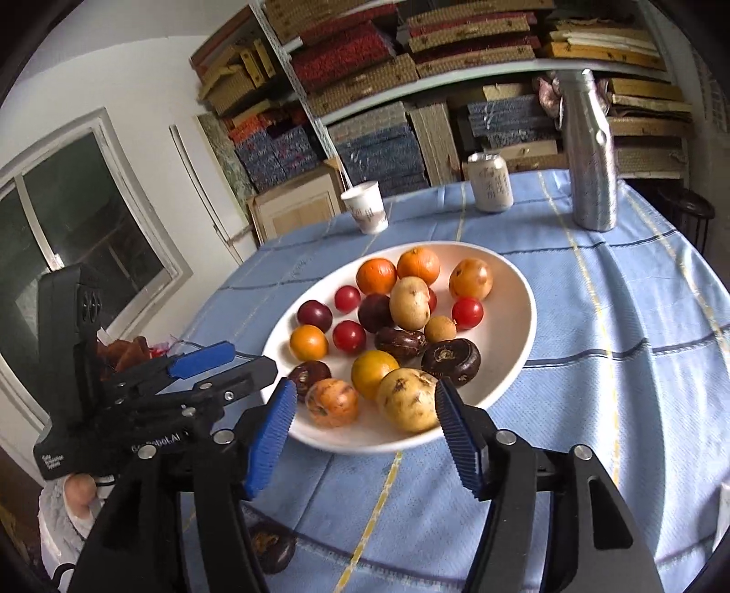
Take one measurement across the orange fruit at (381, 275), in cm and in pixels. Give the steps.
True size ~ 4.4 cm
Edges: (355, 277), (396, 275)
Size in pixels = sqrt((396 - 355)**2 + (277 - 275)**2) = 41 px
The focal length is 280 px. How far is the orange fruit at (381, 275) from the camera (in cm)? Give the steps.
Depth = focal length * true size / size in pixels = 280 * 4.4 / 41 = 30.0 cm
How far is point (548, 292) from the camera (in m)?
0.233
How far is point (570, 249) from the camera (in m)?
0.261
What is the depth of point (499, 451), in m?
0.070
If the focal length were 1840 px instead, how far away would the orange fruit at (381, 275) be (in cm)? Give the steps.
Depth = focal length * true size / size in pixels = 1840 * 4.4 / 41 = 197.5 cm
